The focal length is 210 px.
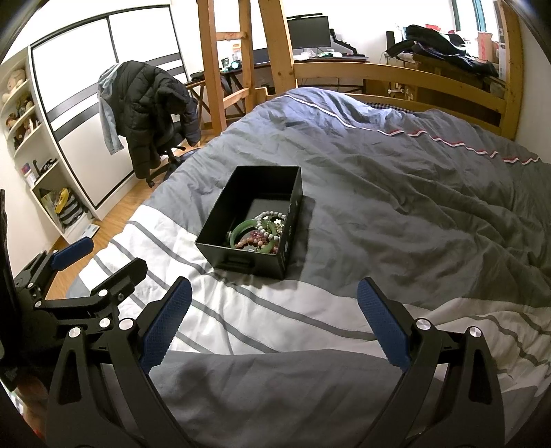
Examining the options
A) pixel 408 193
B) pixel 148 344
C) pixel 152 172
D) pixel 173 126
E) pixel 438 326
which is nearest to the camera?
pixel 148 344

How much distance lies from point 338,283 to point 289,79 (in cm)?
85.4

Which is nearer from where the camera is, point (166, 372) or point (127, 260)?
point (166, 372)

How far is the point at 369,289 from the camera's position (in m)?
0.091

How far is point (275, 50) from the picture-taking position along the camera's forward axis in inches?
26.49

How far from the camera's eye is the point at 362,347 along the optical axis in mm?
184

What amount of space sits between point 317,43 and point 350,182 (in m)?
1.736

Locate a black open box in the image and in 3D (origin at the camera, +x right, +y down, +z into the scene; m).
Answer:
(220,212), at (-0.087, -0.017, 0.328)

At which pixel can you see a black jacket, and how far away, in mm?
(151, 114), 1041 mm

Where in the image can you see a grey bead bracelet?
[270,216]

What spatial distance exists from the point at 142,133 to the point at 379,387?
4.920 ft

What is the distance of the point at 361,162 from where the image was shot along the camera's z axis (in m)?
0.399

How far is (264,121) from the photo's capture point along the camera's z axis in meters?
0.511

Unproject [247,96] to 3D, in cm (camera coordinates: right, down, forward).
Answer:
(-12.8, -56.9, 83.4)

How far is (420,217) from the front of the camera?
0.311 m

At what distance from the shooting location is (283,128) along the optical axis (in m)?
0.506

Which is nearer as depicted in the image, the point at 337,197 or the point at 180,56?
the point at 337,197

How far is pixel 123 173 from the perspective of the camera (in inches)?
65.67

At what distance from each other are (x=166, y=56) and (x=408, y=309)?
2922 mm

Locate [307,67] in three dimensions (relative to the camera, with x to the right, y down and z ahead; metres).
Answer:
(0.130, -0.642, 0.701)

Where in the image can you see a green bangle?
(240, 228)
